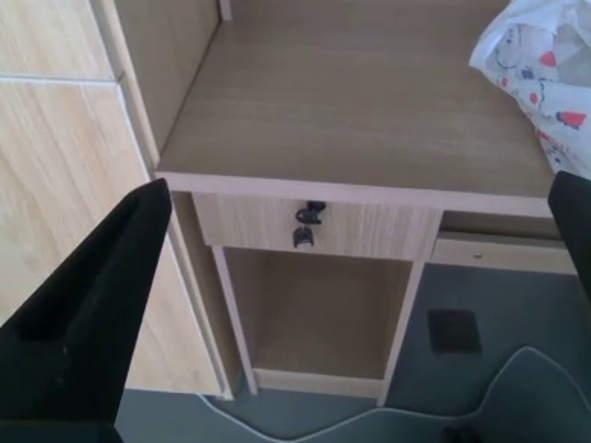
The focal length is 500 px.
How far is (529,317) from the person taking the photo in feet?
3.597

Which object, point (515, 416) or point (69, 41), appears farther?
point (515, 416)

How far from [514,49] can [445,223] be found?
0.228 metres

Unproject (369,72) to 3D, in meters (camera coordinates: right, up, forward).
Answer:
(0.096, 0.189, 0.627)

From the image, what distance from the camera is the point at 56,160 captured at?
1.696 feet

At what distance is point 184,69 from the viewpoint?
58.9 cm

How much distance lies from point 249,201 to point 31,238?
0.290m

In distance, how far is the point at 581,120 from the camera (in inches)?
17.86

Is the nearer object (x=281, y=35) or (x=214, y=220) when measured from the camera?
(x=214, y=220)

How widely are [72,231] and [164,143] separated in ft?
0.556

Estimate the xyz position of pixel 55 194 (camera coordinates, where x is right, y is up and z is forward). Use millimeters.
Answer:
(-263, 29, 558)

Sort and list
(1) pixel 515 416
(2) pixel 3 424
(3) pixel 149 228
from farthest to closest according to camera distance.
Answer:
(1) pixel 515 416, (3) pixel 149 228, (2) pixel 3 424

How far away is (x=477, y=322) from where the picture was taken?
1095 millimetres

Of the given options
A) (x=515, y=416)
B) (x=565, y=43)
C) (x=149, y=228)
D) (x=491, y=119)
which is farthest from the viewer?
(x=515, y=416)

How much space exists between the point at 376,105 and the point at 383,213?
13.4cm

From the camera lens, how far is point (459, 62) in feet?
2.091

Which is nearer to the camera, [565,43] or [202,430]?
[565,43]

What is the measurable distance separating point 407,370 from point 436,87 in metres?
0.651

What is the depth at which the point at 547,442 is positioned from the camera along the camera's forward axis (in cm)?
95.0

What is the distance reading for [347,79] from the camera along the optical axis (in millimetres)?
616

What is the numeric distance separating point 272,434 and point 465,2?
0.850 meters

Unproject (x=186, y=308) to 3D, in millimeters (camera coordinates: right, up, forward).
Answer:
(-154, -126, 721)

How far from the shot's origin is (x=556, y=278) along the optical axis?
45.58 inches
